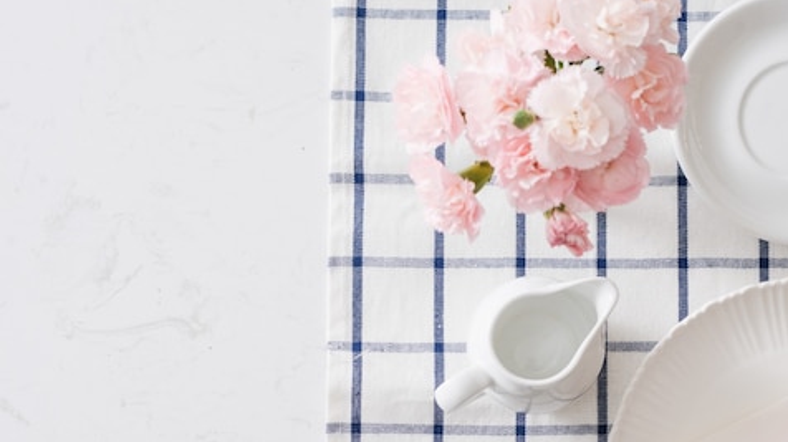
As the crow flies, the white ceramic creamer seen at (533,345) to the spot at (65,260) is 286 mm.
From the viewpoint of this photo, the white ceramic creamer seen at (533,345) is 850 mm away.
The estimated depth of the spot at (715,437) from the camera is 860 mm.
Looking through the camera, the spot at (278,134) is about 908 mm away.
Looking through the camera, the spot at (588,267) is about 884 mm away.
From where the picture was taken, the spot at (65,260) is about 909 mm away.
